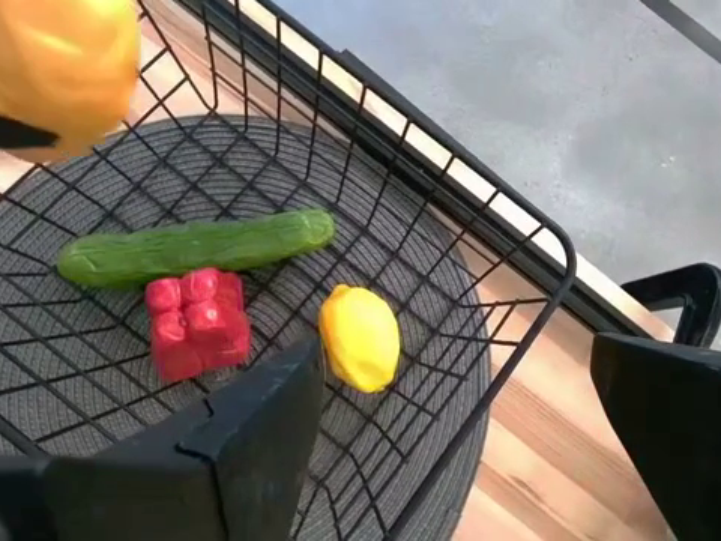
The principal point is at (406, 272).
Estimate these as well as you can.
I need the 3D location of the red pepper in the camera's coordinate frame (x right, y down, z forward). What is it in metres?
(-0.118, 0.028, 0.267)
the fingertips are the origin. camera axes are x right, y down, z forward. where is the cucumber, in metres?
(-0.197, -0.025, 0.184)
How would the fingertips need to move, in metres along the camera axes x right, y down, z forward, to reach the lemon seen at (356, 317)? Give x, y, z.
(-0.047, 0.010, 0.193)
